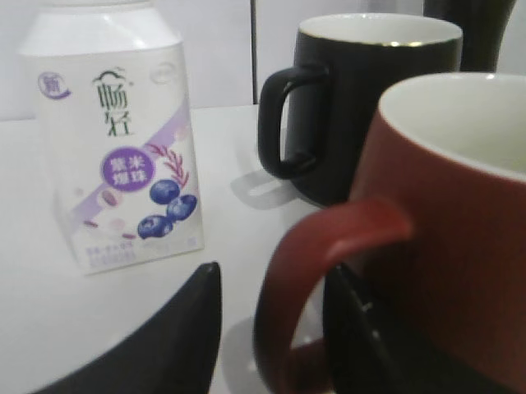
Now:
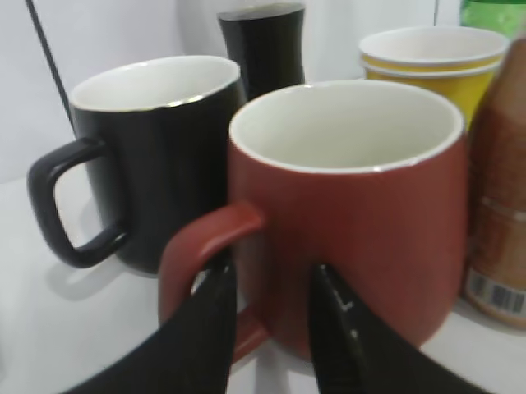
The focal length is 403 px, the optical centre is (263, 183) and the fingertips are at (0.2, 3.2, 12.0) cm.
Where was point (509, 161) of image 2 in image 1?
out of view
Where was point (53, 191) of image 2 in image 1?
[282, 105]
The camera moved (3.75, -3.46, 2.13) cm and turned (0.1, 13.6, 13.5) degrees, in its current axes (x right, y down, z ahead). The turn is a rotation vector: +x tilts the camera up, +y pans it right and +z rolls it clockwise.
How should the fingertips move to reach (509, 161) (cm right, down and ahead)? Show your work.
Match in image 1: out of view, so can't triangulate
Depth by eye ≈ 13.6 cm
Right of the camera = (x - centre x) × depth / focal length = (509 - 263) × 13.6 / 403 = 8.3 cm
Down from the camera = (y - centre y) × depth / focal length = (161 - 183) × 13.6 / 403 = -0.7 cm
From the fingertips = (right, down, depth) - fingertips = (8.3, -0.7, 13.6) - (0.2, 3.2, 12.0) = (8.1, -3.9, 1.6) cm
If I closed now, would that point be between the fingertips? no
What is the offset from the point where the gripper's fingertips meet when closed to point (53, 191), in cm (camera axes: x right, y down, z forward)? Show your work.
Match in image 1: (282, 105)
Lens distortion: small
With the camera's turn undone = (282, 105) rotated by (-0.1, -13.6, -13.5) degrees = (167, 113)
Shift in x = 167 - 53 = 114 px
Pixels from centre = 167 - 263 = -96 px
Depth = (focal length × move right - pixels from centre × move ahead) / shift = (403 × 3.75 - (-96) × 2.13) / 114 = (1511.25 - (-204.48)) / 114 = 1715.73 / 114 = 15.1 cm
Right of the camera = (x - centre x) × depth / focal length = (53 - 263) × 15.1 / 403 = -7.9 cm
Down from the camera = (y - centre y) × depth / focal length = (191 - 183) × 15.1 / 403 = 0.3 cm
From the fingertips = (right, down, depth) - fingertips = (-7.9, 0.3, 15.1) - (0.2, 3.2, 12.0) = (-8.1, -2.9, 3.1) cm
If I closed now, would that point be between the fingertips? no
